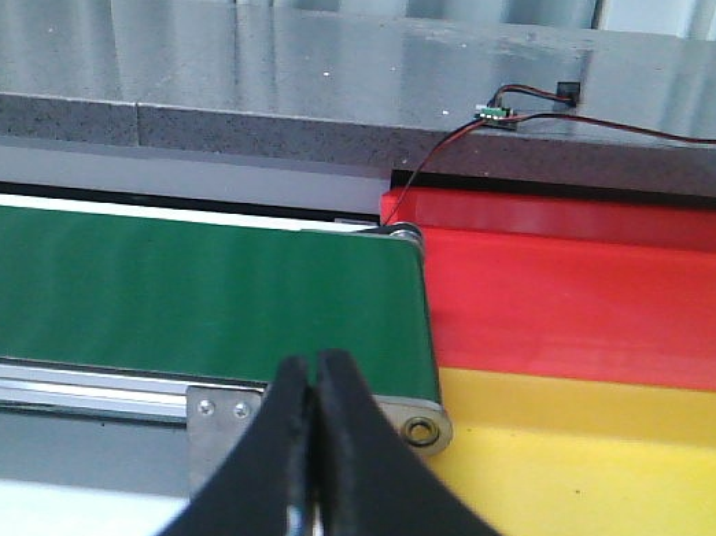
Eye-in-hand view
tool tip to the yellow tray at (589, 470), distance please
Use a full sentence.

The distance separating the yellow tray at (589, 470) from the fingertips is 28.7 cm.

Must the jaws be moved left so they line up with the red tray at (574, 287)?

no

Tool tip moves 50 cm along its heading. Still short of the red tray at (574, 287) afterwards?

no

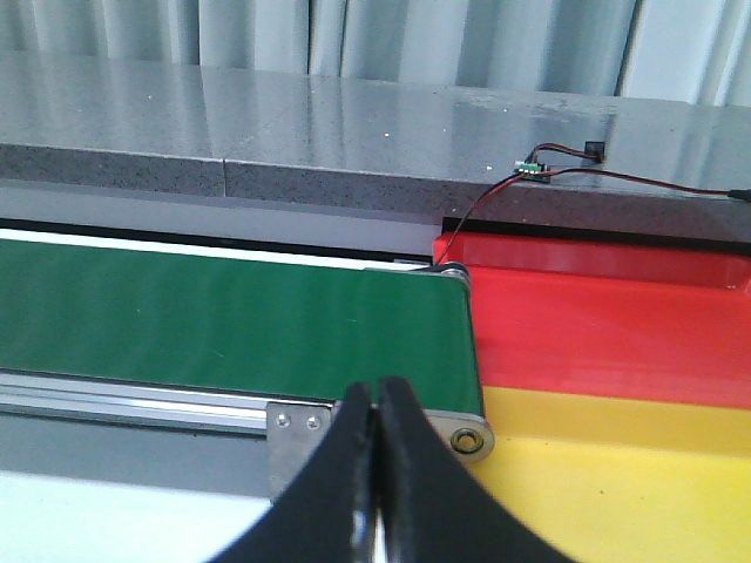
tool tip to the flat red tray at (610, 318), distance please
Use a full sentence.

The distance separating the flat red tray at (610, 318) from the fingertips is 44.9 cm.

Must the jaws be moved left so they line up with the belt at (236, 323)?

yes

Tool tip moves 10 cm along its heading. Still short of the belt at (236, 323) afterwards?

yes

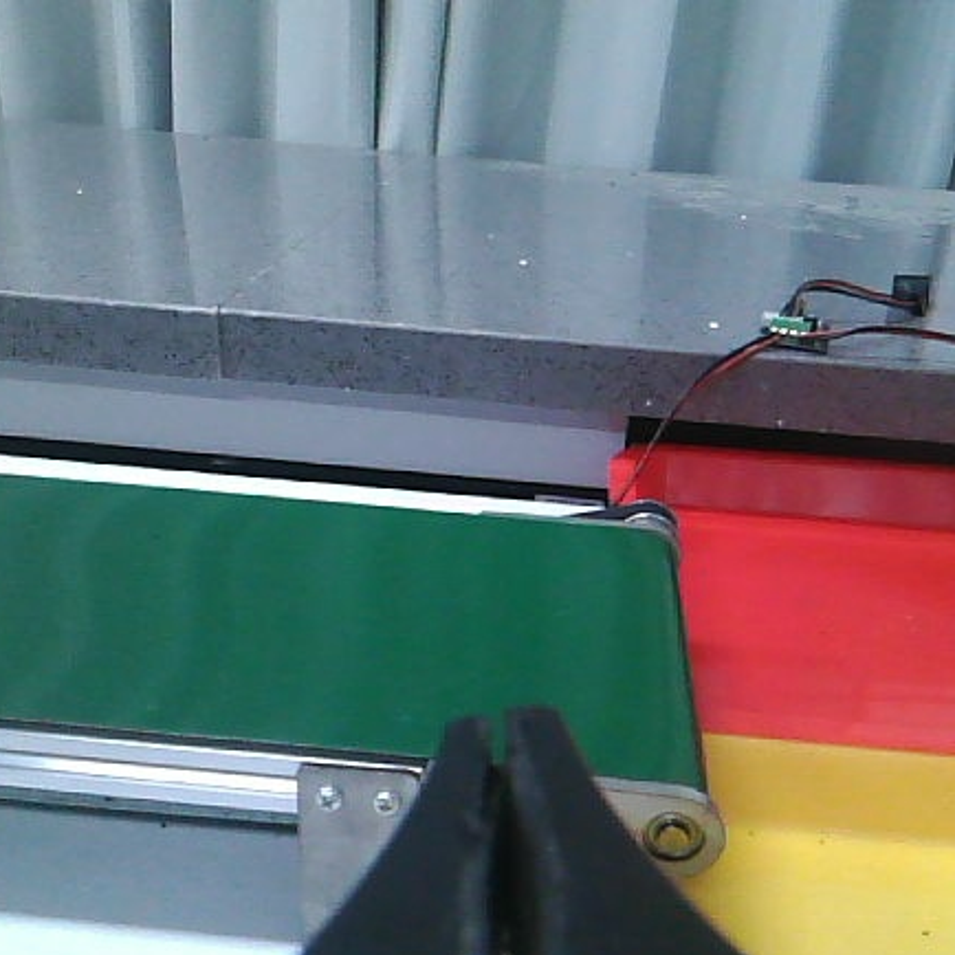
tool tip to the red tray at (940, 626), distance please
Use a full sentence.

The distance separating the red tray at (940, 626) from the fingertips is 43.4 cm.

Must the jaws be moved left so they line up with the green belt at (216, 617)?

yes

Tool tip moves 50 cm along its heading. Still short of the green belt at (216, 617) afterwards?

no

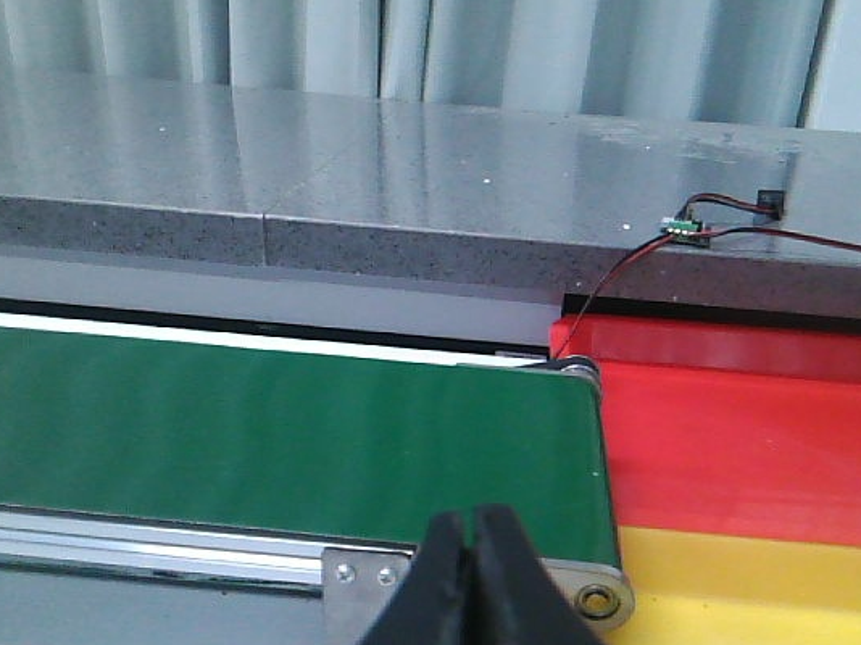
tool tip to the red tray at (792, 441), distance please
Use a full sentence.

The distance separating the red tray at (792, 441) from the fingertips is 44.1 cm.

